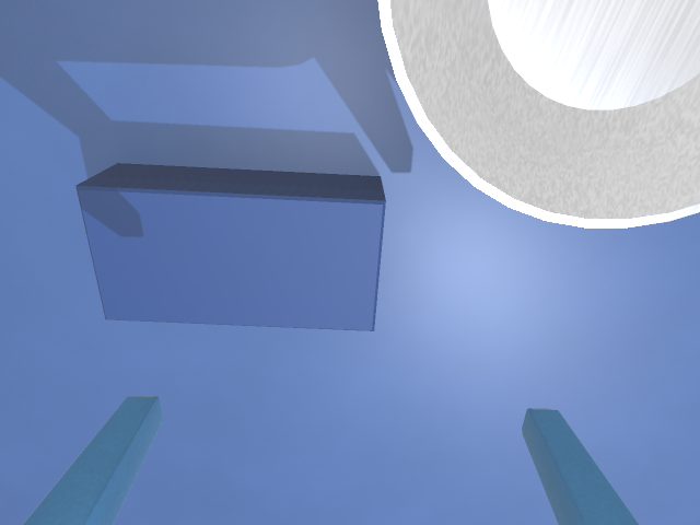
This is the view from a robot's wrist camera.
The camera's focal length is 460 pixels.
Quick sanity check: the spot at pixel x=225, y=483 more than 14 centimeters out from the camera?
yes

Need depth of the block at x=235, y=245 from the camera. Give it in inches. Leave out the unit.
5.6

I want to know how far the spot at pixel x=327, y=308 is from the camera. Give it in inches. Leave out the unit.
6.0

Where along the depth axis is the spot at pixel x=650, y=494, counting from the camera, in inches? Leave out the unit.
9.4

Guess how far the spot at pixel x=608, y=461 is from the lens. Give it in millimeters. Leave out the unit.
227

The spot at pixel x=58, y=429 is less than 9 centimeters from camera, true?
no

